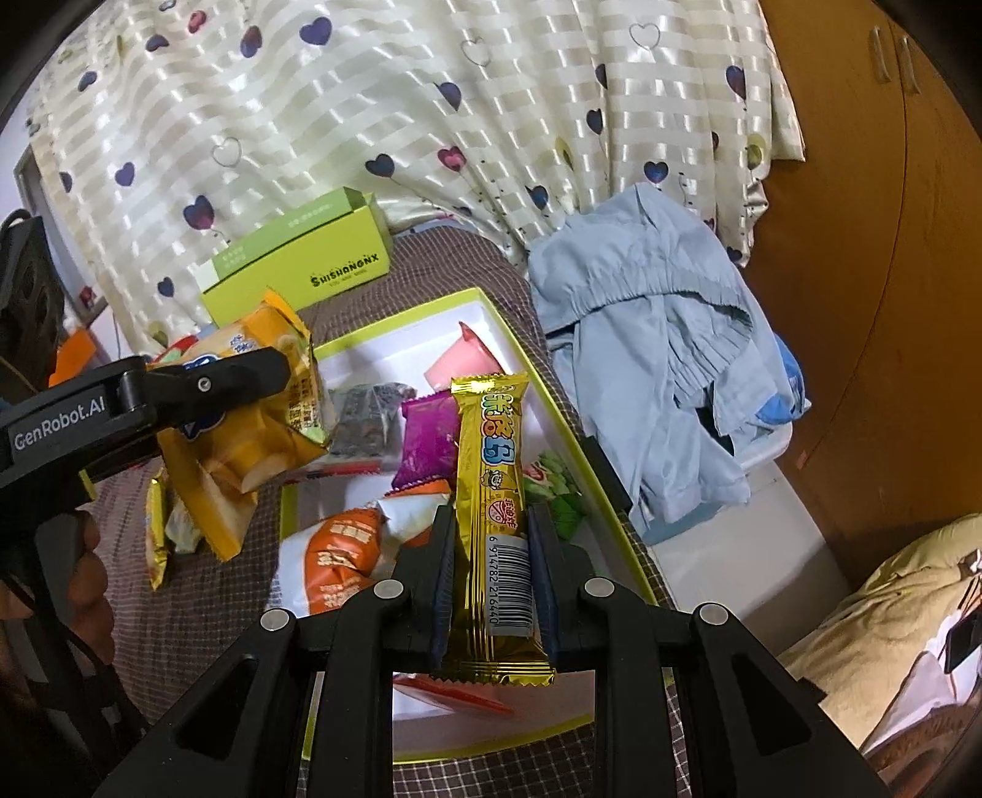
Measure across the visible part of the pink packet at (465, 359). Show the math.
True size ≈ 4.3 cm
Edges: (431, 387), (486, 344)
Size in pixels = √((486 - 431)² + (387 - 344)²) = 70 px
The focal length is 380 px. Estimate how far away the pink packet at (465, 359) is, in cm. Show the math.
Distance = focal length · true size / size in pixels = 380 · 4.3 / 70 = 23.3 cm
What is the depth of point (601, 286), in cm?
45.6
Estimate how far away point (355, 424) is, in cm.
20.5
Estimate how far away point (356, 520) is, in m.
0.137
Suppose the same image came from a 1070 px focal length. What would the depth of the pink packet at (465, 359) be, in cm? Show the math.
Distance = focal length · true size / size in pixels = 1070 · 4.3 / 70 = 65.7 cm
